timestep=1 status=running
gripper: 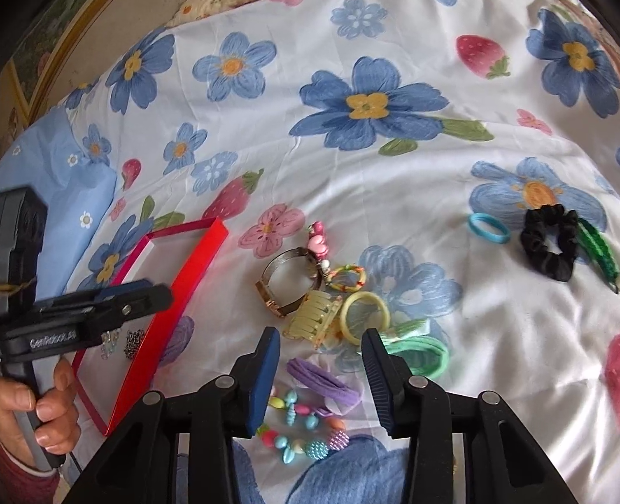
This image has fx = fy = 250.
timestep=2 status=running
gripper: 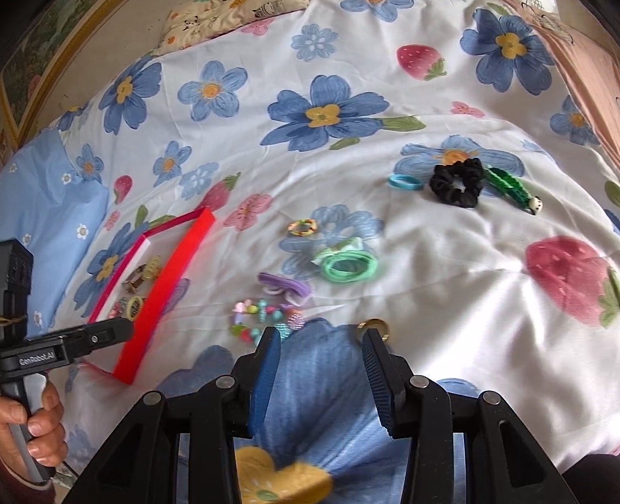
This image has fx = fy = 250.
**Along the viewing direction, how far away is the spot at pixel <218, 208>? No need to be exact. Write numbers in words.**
Four hundred six millimetres

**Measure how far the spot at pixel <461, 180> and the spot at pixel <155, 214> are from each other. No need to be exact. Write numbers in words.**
Five hundred ninety-eight millimetres

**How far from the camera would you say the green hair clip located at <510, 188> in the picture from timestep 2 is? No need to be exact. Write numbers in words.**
Two hundred four millimetres

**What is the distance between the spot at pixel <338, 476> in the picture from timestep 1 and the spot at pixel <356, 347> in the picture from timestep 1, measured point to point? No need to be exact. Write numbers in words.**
Eighty-seven millimetres

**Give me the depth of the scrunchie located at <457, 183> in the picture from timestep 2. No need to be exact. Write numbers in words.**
Two hundred thirty-eight millimetres

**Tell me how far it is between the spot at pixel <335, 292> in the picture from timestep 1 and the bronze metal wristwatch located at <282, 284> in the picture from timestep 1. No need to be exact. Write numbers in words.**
Fifty-one millimetres

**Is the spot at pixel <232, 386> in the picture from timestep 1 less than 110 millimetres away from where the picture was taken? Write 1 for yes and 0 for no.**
1

